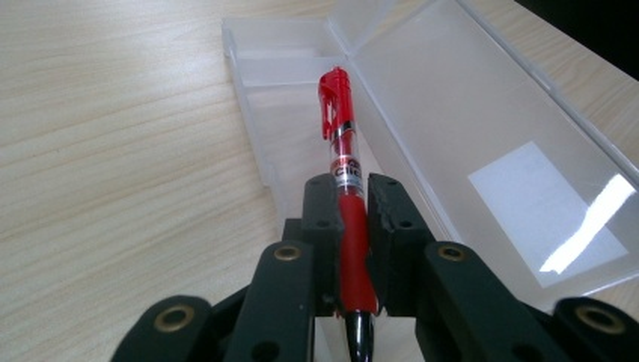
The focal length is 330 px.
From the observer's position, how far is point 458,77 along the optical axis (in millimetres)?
172

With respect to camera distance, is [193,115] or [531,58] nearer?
[193,115]

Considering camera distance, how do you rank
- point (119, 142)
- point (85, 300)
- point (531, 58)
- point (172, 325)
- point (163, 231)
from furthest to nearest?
point (531, 58) → point (119, 142) → point (163, 231) → point (85, 300) → point (172, 325)

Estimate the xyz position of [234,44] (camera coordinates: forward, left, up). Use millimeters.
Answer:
(196, 50, 82)

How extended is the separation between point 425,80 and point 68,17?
0.224 m

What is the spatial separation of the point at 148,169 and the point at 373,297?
0.405 feet

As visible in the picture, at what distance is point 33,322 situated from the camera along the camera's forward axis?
112 millimetres

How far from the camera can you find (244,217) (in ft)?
0.497

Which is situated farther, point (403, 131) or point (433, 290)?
point (403, 131)

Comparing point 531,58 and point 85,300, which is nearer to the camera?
point 85,300

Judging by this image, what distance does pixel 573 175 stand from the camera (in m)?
0.133

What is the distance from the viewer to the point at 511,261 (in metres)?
0.134

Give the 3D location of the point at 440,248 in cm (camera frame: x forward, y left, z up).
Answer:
(7.3, -2.8, -1.5)

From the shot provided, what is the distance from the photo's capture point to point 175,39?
0.214 metres

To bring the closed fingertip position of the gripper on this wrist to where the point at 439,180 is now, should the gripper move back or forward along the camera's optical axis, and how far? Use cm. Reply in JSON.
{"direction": "forward", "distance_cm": 4.7}

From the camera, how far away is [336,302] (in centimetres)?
8.5

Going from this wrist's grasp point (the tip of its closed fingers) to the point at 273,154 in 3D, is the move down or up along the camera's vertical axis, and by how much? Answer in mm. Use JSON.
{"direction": "up", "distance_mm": 21}

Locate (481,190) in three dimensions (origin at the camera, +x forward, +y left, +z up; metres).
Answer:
(0.149, -0.075, -0.005)

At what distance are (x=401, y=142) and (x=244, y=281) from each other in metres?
0.104

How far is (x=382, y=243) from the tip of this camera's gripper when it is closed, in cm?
3.2

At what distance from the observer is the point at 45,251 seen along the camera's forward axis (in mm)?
126

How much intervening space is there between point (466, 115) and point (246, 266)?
12.8 cm

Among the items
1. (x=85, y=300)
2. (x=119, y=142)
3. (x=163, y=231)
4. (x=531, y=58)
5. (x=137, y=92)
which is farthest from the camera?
(x=531, y=58)

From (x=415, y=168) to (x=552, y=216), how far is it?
0.061 metres

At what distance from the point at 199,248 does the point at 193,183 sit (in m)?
0.034

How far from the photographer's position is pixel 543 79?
0.487 feet

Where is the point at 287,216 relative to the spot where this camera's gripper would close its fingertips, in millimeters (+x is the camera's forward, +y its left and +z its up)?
(41, 25, -10)
